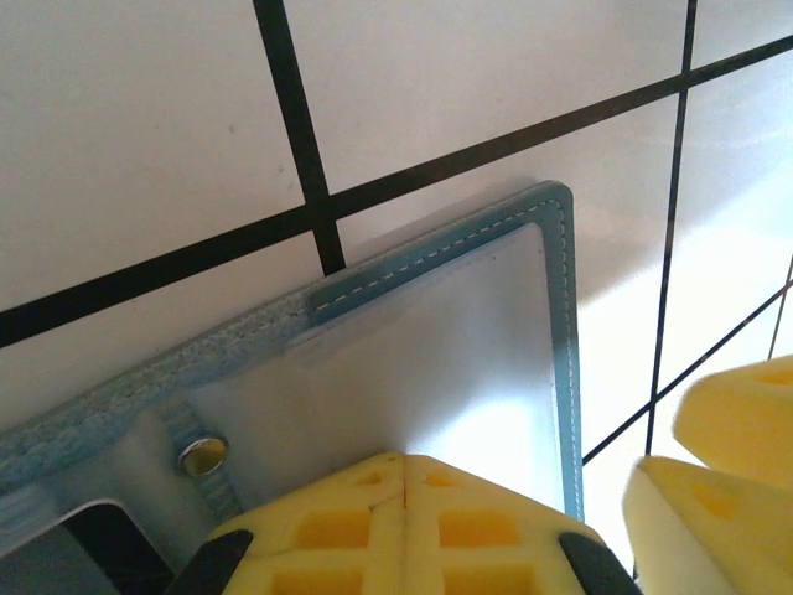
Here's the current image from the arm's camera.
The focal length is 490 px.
| distance from fingertips to the snap at (202, 454) | 3.9 centimeters |
| the dark card at (87, 558) lateral displacement | 4.2 centimeters to the left |
